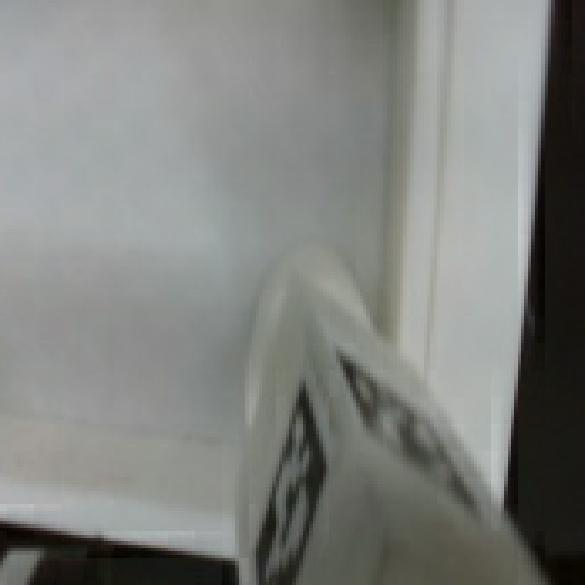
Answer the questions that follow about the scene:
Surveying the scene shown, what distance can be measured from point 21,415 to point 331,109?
4.08 inches

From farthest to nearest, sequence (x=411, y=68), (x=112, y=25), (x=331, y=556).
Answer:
(x=112, y=25) > (x=411, y=68) > (x=331, y=556)

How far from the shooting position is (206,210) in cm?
14.9

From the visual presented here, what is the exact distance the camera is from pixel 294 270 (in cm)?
14.5

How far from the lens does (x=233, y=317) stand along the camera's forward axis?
0.152 meters

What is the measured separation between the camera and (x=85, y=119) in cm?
14.6

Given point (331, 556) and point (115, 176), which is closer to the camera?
point (331, 556)

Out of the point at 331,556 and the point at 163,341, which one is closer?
the point at 331,556

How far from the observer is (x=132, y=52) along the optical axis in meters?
0.144

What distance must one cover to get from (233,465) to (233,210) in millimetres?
41

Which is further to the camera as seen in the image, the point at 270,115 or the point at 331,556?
the point at 270,115

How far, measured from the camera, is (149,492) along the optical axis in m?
0.136

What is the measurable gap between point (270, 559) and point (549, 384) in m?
0.103

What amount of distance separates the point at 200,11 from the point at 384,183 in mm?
56

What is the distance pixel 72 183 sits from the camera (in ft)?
0.485

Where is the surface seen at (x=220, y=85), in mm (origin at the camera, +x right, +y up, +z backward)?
(-20, 32, -144)

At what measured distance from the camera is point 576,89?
14.4cm

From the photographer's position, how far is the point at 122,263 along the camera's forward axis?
0.151 meters

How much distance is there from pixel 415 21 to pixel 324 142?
0.035 meters

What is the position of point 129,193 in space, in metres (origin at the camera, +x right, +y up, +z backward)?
(-0.046, 0.016, -0.148)

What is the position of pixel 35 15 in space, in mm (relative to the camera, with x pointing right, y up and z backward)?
(-69, 42, -143)

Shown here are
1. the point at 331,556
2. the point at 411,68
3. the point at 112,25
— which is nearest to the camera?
the point at 331,556
